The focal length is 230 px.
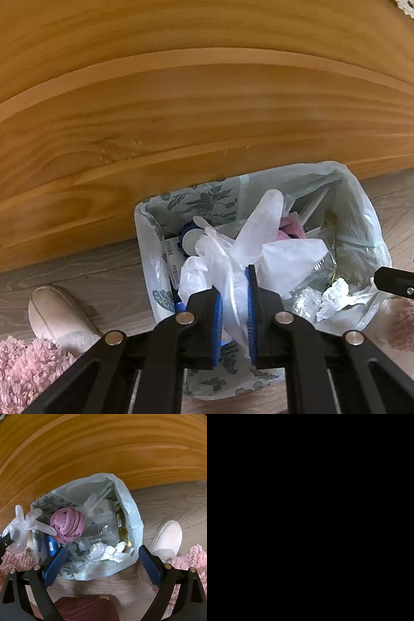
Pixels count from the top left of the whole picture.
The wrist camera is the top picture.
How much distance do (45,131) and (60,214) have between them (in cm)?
11.1

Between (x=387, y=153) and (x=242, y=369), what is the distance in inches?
14.82

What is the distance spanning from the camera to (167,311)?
18.6 cm

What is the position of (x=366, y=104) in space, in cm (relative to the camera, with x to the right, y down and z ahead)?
(13.2, -9.0, 14.8)

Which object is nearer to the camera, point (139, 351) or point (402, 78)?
point (139, 351)

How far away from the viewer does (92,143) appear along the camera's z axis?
0.398 feet

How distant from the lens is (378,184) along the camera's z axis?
510 millimetres

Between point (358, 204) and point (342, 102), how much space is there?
0.489 ft

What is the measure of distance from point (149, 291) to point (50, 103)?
0.554 feet

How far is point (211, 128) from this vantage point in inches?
5.68

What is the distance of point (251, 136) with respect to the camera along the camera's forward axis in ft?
0.539

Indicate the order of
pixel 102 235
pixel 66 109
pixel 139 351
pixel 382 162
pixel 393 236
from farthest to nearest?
pixel 393 236
pixel 382 162
pixel 102 235
pixel 66 109
pixel 139 351

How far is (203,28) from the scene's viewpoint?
0.245 ft

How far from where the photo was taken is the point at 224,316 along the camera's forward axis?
0.108m

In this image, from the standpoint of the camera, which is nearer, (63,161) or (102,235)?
(63,161)

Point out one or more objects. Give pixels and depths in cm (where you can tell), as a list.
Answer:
- crumpled white tissue (333, 294): 24.2 cm
- pale plastic bag (367, 218): 23.1 cm
- crumpled clear plastic glove (258, 234)

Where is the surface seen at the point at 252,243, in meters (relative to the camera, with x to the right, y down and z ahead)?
(0.027, 0.021, 0.132)

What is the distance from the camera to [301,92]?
126 millimetres
